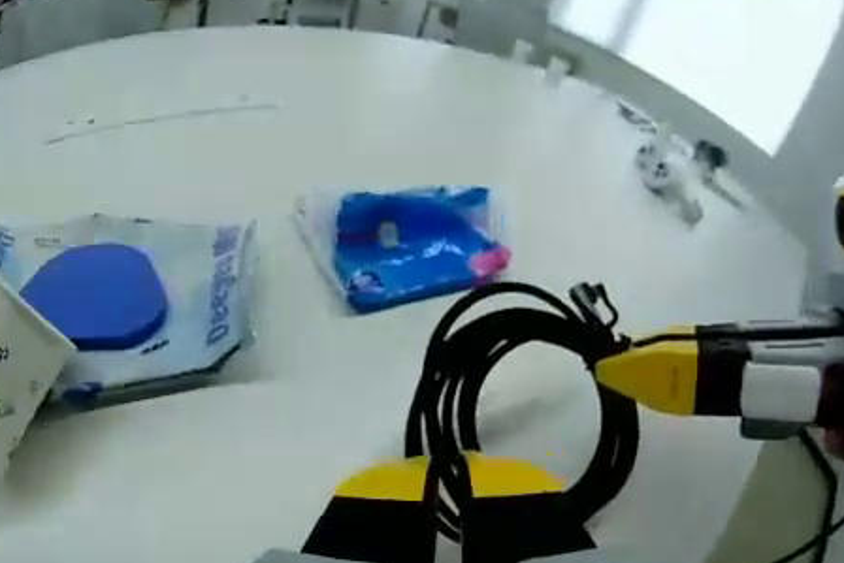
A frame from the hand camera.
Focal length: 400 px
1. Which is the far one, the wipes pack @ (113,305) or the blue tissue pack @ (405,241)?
the blue tissue pack
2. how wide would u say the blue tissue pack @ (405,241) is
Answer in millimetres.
approx. 76 millimetres
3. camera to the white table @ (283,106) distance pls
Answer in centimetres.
approx. 41.6 centimetres
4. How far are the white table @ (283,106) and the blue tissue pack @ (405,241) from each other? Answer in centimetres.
approx. 28.4 centimetres
